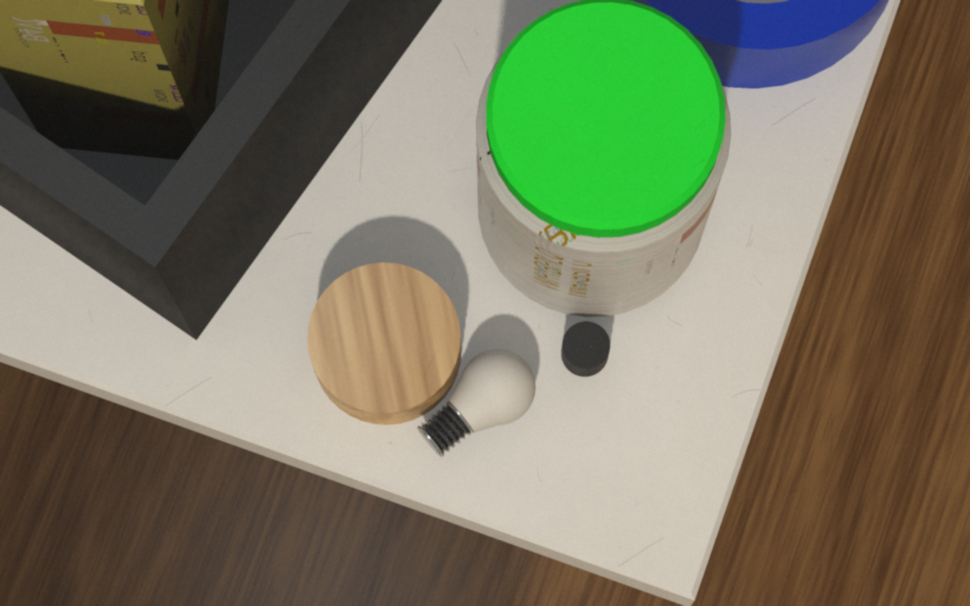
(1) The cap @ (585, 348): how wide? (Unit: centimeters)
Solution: 1.6 cm
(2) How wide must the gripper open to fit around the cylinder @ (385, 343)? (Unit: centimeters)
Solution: 5.1 cm
